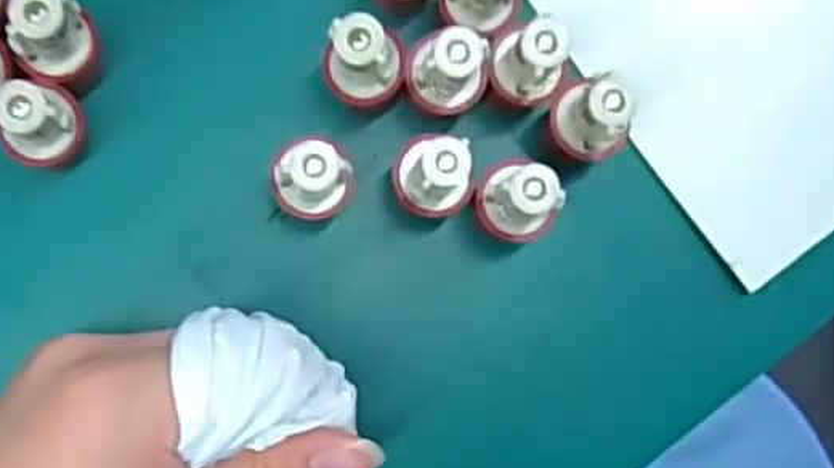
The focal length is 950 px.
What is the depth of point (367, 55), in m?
0.27
